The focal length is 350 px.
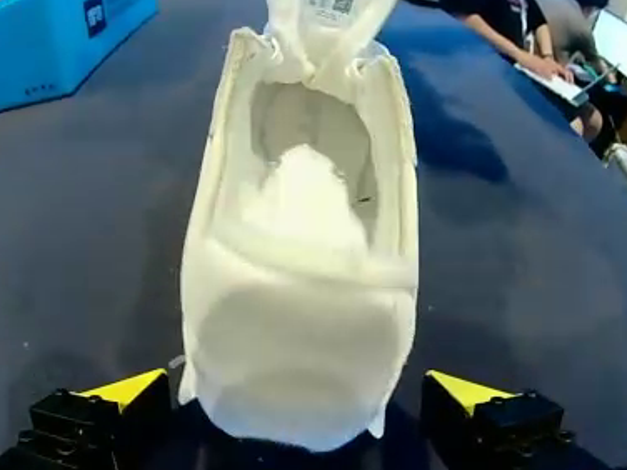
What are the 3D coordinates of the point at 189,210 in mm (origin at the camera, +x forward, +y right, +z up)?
(217, -80, 16)

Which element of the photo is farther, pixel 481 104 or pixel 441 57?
pixel 441 57

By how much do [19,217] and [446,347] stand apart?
30.6 centimetres

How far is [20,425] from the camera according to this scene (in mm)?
115

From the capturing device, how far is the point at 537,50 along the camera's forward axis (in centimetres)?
116.9

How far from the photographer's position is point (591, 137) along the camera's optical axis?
99.1cm

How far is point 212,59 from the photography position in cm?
37.4

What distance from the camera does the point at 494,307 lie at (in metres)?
0.19

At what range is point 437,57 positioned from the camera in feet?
1.47

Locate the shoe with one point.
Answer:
[302, 235]

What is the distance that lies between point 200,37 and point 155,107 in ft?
0.68

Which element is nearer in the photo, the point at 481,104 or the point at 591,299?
the point at 591,299

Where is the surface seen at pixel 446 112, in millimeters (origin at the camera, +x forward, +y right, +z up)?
(332, 138, 127)

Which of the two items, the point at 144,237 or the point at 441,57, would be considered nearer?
the point at 144,237

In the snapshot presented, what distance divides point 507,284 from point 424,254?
0.06 meters

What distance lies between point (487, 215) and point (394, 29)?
0.44m

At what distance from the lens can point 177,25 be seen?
1.546ft

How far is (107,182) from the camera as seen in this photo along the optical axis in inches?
9.01
